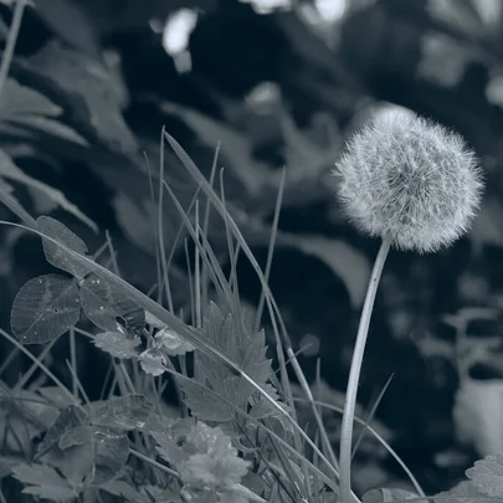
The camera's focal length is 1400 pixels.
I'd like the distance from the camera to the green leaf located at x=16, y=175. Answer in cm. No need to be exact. 51
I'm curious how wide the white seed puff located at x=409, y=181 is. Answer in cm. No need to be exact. 4
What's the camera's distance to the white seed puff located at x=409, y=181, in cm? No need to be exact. 40
